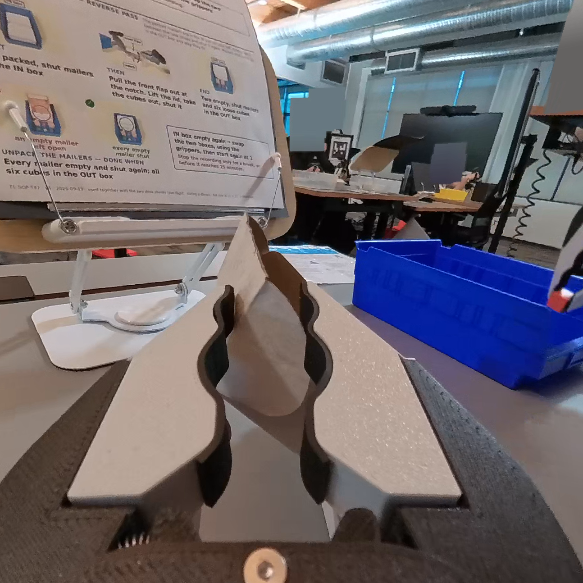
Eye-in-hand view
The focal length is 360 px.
Input: Which is closer to where the photo was taken from, the spot at pixel (198, 12) or the spot at pixel (31, 181)?
Output: Between the spot at pixel (198, 12) and the spot at pixel (31, 181), the one more in the foreground is the spot at pixel (31, 181).
Input: Which is nearer to us in this shot, the spot at pixel (233, 343) or the spot at pixel (202, 470)?
Output: Out of the spot at pixel (233, 343) and the spot at pixel (202, 470), closest to the camera is the spot at pixel (202, 470).
Input: How far into the scene is the spot at pixel (197, 309), counting from the camera?
Output: By my estimate, the spot at pixel (197, 309) is 11.5 centimeters from the camera.
Input: Nearer to camera: the spot at pixel (332, 347), or the spot at pixel (56, 259)?
Output: Of the spot at pixel (332, 347) and the spot at pixel (56, 259), the camera is closer to the spot at pixel (332, 347).
